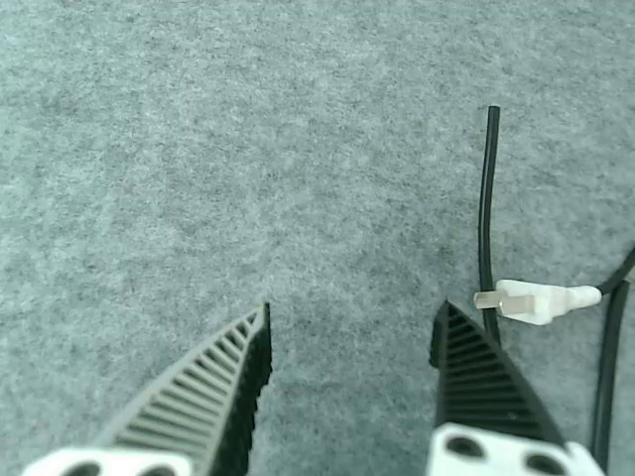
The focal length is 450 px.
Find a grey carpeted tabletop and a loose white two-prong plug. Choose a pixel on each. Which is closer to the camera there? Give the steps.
Grey carpeted tabletop: pixel (249, 149), depth: about 20.6 cm
Loose white two-prong plug: pixel (536, 302), depth: about 16.6 cm
Comparison: 16.6 < 20.6
Closer to the camera: loose white two-prong plug
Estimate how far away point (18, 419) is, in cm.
14.8
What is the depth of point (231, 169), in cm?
20.0
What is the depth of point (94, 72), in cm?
21.8
